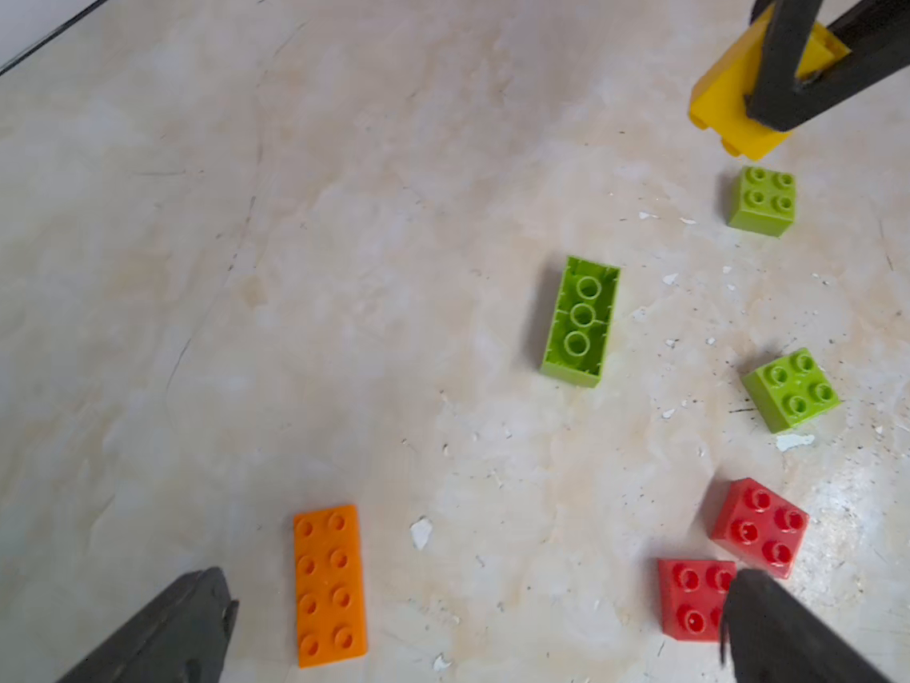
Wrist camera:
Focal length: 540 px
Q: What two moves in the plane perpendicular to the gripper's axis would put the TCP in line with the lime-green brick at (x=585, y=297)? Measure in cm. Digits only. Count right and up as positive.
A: (6.9, -5.2)
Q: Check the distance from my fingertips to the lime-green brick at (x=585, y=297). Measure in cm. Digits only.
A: 23.2
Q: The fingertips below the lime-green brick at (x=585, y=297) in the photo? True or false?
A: True.
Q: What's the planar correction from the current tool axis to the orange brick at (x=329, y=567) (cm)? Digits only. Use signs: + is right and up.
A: (-6.7, -14.1)
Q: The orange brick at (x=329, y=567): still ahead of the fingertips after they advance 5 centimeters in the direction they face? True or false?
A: True.
